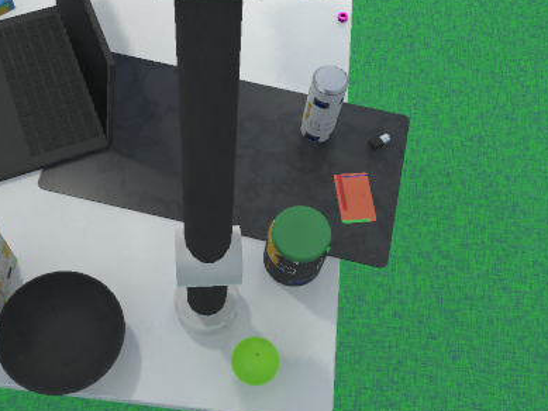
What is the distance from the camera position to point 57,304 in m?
0.93

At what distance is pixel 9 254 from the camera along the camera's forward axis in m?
0.93

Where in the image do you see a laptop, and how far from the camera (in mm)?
(35, 80), 1093 mm

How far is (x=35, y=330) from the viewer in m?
0.91

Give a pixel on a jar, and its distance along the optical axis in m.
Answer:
(296, 245), 0.906 m

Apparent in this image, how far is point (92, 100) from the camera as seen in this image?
3.531 ft

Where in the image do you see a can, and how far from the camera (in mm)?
(323,103), 1011 mm

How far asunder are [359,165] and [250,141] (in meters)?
0.18

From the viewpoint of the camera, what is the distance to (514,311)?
6.258 feet

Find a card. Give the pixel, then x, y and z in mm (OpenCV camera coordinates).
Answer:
(354, 197), at (124, -12, 1066)

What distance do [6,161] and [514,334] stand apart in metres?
1.44

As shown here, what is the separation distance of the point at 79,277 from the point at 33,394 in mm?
907

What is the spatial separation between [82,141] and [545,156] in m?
1.58

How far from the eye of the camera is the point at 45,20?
1153 millimetres

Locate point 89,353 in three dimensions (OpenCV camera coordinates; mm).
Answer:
(-256, 206, 908)

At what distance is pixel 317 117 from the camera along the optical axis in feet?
3.42

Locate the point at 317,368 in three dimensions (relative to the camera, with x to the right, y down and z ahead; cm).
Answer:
(6.1, 22.8, 93.8)

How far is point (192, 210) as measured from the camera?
2.315 ft
